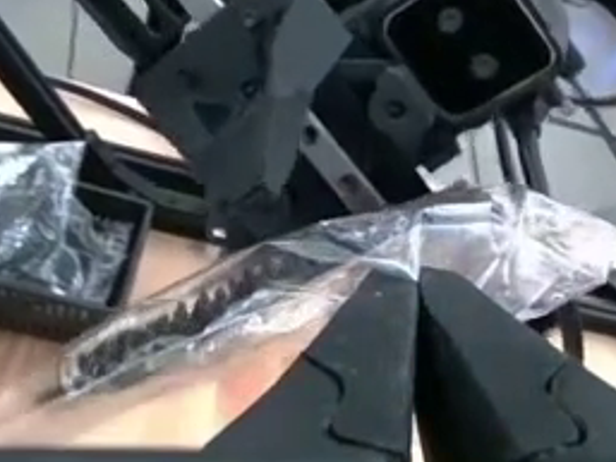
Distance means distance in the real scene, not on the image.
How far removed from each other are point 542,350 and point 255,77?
153mm

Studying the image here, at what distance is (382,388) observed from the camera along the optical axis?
2.72 inches

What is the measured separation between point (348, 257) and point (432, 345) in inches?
1.77

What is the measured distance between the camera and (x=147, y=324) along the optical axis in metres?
0.141

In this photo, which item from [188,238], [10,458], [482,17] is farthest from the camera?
[188,238]

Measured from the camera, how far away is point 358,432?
62 millimetres

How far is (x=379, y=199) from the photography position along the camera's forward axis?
0.246 m

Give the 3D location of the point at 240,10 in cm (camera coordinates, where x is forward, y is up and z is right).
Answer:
(21.2, 6.1, -1.9)

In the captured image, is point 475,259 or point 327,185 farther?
point 327,185

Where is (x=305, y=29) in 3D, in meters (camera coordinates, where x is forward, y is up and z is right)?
(0.208, 0.055, -0.001)

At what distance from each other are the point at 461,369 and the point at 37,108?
1.721 feet

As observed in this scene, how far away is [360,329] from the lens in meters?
0.083

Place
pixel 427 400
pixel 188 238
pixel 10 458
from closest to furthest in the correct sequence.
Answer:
1. pixel 10 458
2. pixel 427 400
3. pixel 188 238

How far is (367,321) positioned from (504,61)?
0.591ft

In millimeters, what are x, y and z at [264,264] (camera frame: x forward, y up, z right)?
(137, -6, -7)

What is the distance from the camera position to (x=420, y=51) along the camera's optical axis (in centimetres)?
24.7

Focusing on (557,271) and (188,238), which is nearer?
(557,271)

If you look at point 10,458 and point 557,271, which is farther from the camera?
point 557,271

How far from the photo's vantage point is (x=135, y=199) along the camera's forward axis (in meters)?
0.552

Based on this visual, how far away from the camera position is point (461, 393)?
7.8 centimetres

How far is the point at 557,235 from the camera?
0.442ft

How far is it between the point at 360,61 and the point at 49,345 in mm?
338

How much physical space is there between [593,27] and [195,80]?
484.8 centimetres
